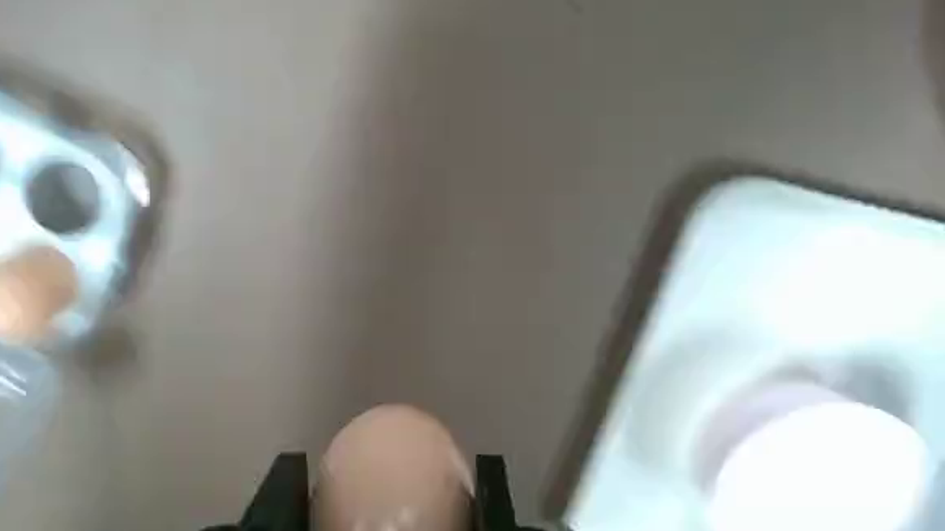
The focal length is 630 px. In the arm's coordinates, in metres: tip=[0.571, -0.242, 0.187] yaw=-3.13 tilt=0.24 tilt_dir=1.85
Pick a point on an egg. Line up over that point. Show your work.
Egg: pixel (390, 518)
Where the gripper would land: (393, 485)
Gap right in the image: about -0.001 m
Gap up in the image: about 0.005 m (measured in the arm's xy plane; from this camera angle, the point appears below the landing spot)
Image right, in the arm's axes = (cos(yaw), sin(yaw)) = (cos(-3.13), sin(-3.13)) = (-1.000, -0.012)
Image up, in the arm's axes = (-sin(yaw), cos(yaw)) = (0.012, -1.000)
Move = gap right * image right + gap up * image up = -0.001 * (-1.000, -0.012) + 0.005 * (0.012, -1.000) = (0.001, -0.005) m
New position = tip + move = (0.571, -0.242) + (0.001, -0.005) = (0.572, -0.247) m
Length of the move = sqrt(0.001^2 + (-0.005)^2) = 0.005 m
Lined up to begin with (within 0.02 m)? 0.005 < 0.02, so yes
